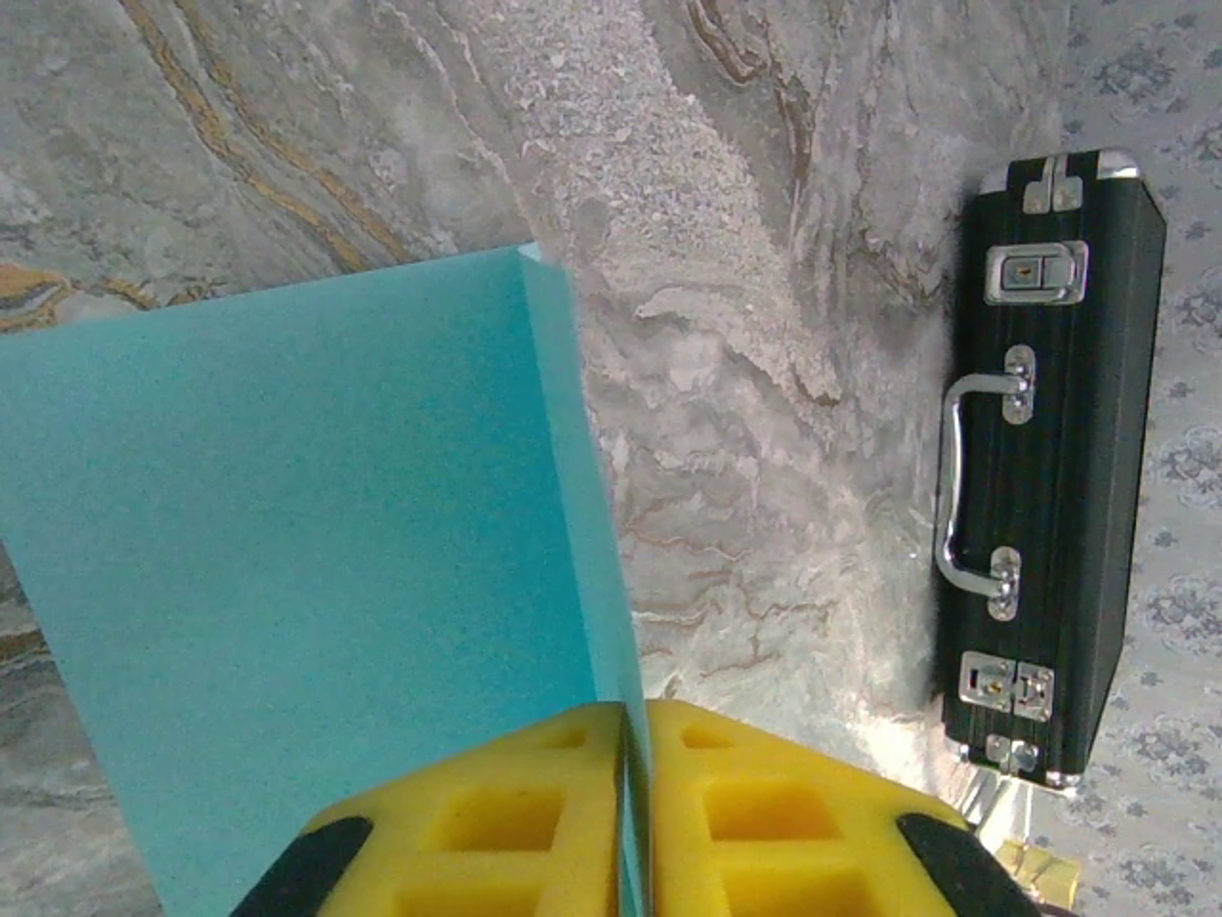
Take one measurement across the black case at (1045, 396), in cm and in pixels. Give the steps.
Actual size ≈ 29.1 cm
Edge pixels: (1007, 771), (1071, 154)
Size in pixels = √((1071 - 1007)² + (771 - 154)²) = 620 px
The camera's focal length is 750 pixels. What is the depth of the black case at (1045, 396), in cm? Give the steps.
Depth = focal length × actual size / size in pixels = 750 × 29.1 / 620 = 35.2 cm
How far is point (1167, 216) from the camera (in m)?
0.525
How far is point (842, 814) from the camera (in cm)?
6.4
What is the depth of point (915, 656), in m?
0.368
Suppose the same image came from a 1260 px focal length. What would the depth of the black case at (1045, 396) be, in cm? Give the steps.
Depth = focal length × actual size / size in pixels = 1260 × 29.1 / 620 = 59.1 cm
